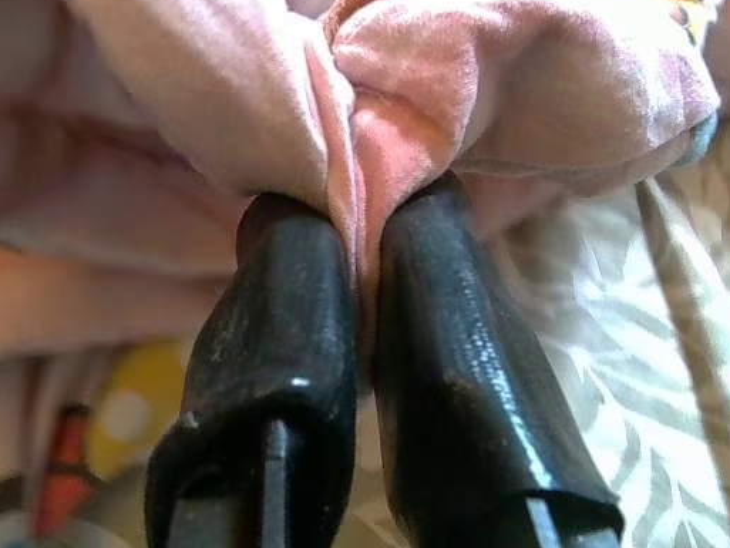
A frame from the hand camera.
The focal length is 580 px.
The distance between the lens and the spot at pixel x=716, y=350 is 226 mm.
The scene depth at the spot at pixel x=673, y=424 is 213 mm.
Comparing the spot at pixel x=686, y=333 with the spot at pixel x=352, y=43, the nearer to the camera is the spot at pixel x=352, y=43.
From the viewpoint of this photo, the spot at pixel x=192, y=382 is 65 mm away.
The 3D distance between the spot at pixel x=673, y=424 and the spot at pixel x=192, y=382 comes to 202 mm.
